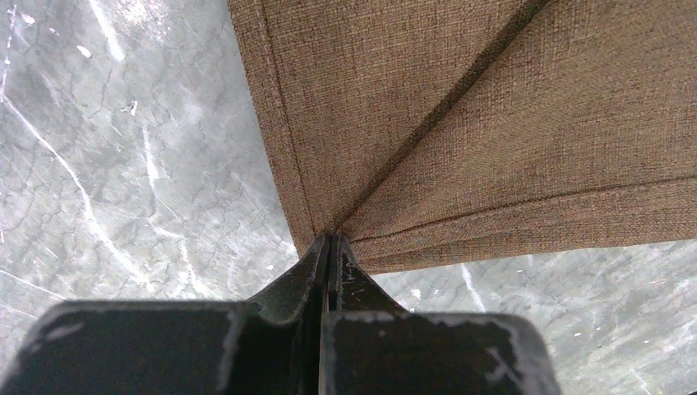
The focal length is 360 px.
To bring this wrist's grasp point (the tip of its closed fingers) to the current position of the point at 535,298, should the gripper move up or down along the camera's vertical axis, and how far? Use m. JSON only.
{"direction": "down", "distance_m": 0.033}

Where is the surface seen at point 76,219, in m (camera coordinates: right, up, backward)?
(-0.112, -0.008, -0.145)

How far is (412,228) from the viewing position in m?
0.145

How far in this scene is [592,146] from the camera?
12.7 cm

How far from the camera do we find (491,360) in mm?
31

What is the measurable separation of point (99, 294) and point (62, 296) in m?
0.018

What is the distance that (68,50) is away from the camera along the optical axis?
4.39 inches

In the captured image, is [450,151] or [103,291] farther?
[103,291]

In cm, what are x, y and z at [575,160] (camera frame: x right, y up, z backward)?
(8.5, 1.5, -13.0)

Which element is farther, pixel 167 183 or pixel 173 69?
pixel 167 183

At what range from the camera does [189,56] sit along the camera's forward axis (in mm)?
114

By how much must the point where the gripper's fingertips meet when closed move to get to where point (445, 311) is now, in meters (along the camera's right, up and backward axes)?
(0.057, -0.041, -0.036)

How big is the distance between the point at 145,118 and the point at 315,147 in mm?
61

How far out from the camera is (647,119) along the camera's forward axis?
12.2cm

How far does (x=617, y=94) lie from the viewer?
118 mm

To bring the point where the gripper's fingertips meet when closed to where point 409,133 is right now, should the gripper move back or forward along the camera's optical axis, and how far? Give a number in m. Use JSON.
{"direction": "back", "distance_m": 0.022}

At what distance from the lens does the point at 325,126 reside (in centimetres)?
12.4

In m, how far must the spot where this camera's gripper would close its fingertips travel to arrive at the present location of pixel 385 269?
0.028

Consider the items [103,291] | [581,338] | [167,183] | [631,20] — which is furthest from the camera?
[581,338]

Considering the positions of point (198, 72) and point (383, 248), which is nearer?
point (198, 72)

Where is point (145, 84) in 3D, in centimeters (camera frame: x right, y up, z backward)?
(-6.8, 3.9, -11.8)

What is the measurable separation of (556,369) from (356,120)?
0.202m

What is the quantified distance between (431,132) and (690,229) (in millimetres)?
113

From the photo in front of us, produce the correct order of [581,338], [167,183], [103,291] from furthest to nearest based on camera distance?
[581,338] → [103,291] → [167,183]

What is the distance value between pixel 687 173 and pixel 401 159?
10.6 cm

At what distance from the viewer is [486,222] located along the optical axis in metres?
0.143

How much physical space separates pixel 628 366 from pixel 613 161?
0.163m
